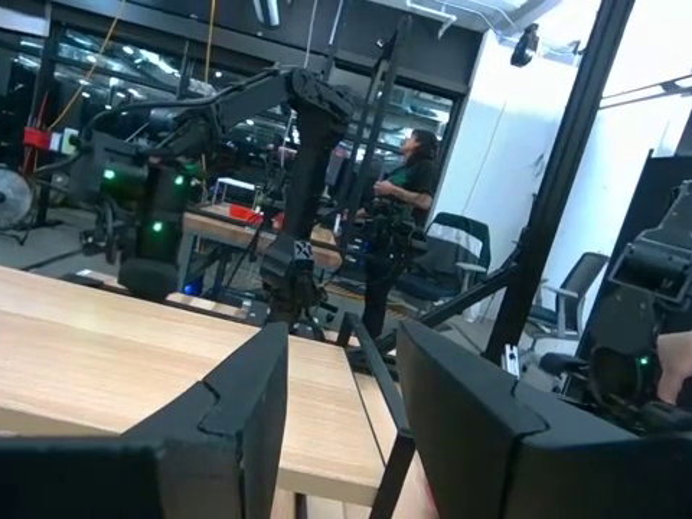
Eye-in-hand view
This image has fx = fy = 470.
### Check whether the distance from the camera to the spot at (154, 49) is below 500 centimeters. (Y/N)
Y

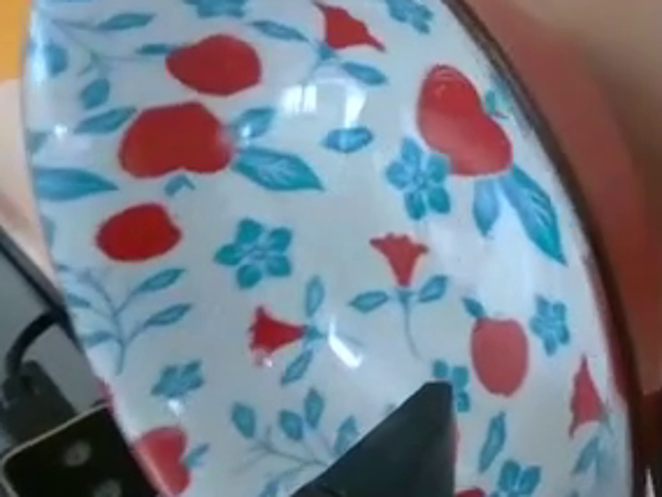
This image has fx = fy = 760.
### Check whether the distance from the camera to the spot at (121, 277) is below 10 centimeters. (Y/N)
N

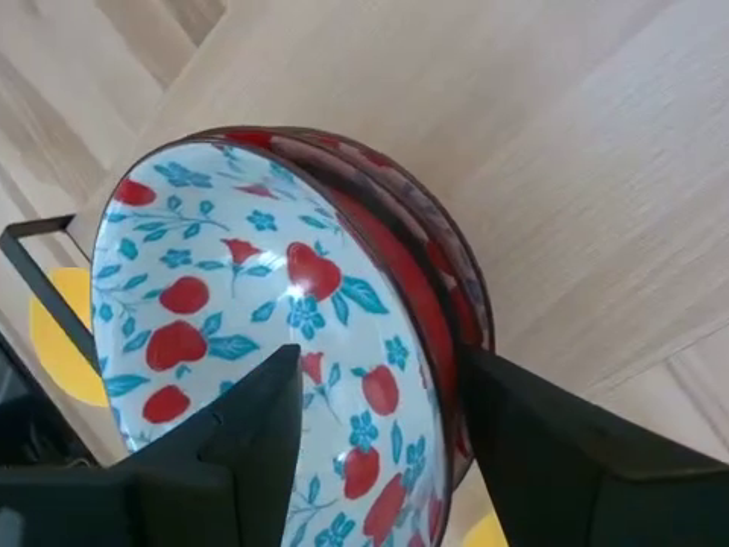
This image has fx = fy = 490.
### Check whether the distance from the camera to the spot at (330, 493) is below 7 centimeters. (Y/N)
N

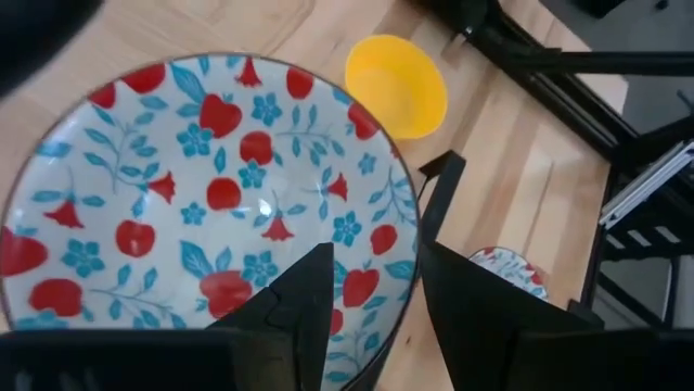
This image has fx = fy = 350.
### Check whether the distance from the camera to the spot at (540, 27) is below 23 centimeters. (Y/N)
N

